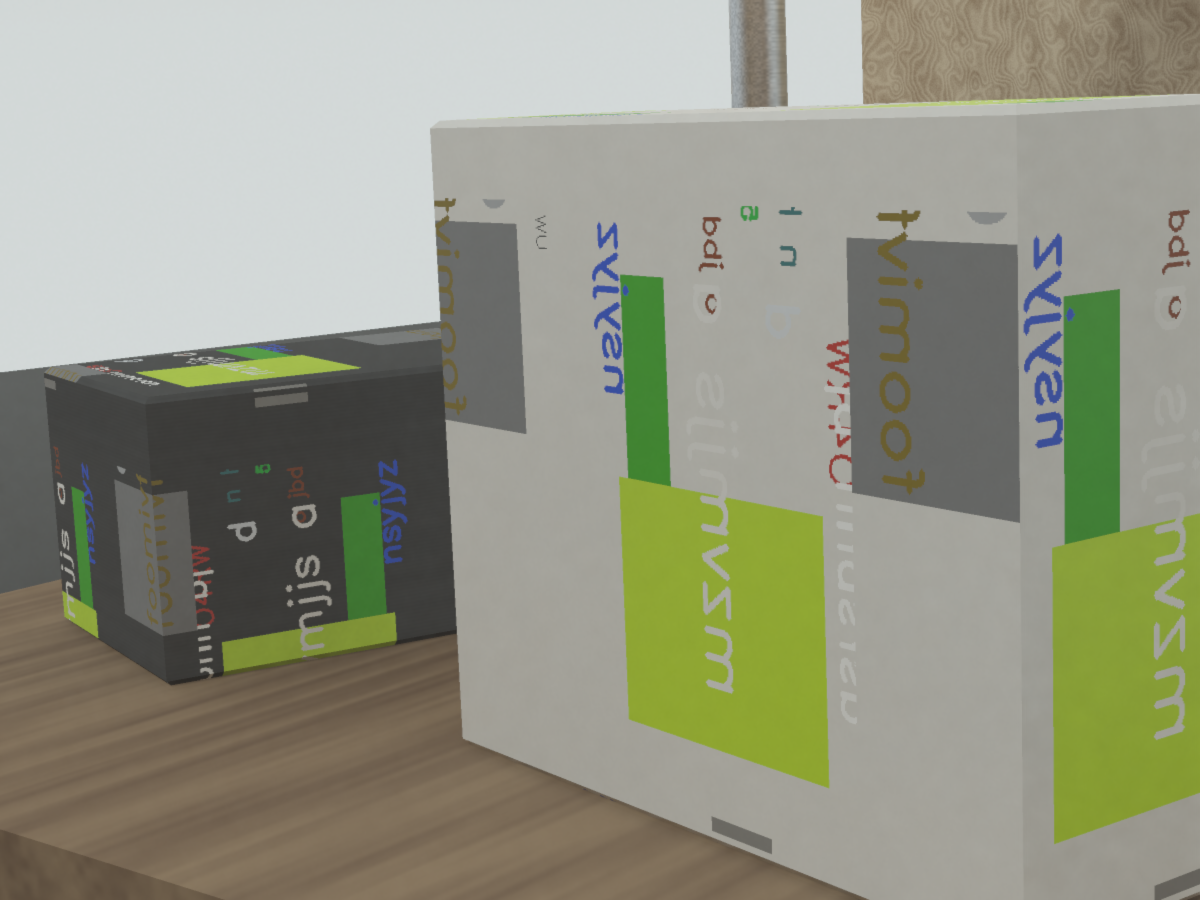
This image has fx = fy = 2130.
pixel x=538, y=675 depth (from camera) - 23 cm.
shallower of pixel x=456, y=231 and pixel x=787, y=563 - Pixel x=787, y=563.
pixel x=437, y=390 distance to camera - 29 cm.
